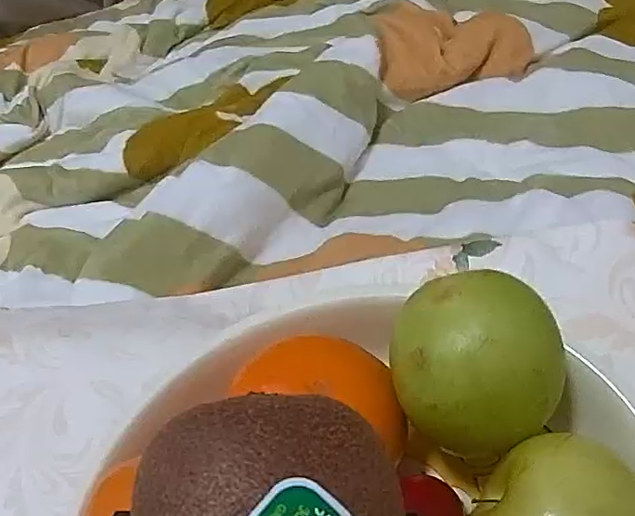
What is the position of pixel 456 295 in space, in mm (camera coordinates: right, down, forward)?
(38, 9, 154)

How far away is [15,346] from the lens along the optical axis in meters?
0.27

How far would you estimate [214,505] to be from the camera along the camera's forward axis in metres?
0.08

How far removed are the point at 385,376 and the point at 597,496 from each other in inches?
2.84

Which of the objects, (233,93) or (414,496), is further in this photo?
(233,93)

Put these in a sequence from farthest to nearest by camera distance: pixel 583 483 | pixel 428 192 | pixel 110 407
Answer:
pixel 428 192 > pixel 110 407 > pixel 583 483

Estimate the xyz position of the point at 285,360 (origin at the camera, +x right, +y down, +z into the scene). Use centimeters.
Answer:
(-1.0, 3.1, 17.1)

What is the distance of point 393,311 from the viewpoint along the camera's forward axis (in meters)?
0.20

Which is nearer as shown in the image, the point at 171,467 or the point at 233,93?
the point at 171,467

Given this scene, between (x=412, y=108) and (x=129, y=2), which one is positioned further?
(x=129, y=2)

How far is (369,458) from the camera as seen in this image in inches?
3.79

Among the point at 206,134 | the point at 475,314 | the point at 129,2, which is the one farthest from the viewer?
the point at 129,2

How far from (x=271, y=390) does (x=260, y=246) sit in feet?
1.19

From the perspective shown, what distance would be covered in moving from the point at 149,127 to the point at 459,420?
2.046 ft

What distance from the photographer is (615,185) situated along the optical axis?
0.48 meters

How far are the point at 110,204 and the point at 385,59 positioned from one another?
1.231 ft

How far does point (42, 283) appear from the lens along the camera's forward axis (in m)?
0.57

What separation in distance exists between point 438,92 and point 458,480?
598 millimetres

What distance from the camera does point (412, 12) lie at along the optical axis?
73.9cm

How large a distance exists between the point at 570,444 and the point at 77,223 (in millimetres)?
623

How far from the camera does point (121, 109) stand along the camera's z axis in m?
0.75

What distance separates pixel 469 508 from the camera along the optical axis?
0.508 ft

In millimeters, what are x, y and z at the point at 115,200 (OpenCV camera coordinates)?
(-241, -76, 663)
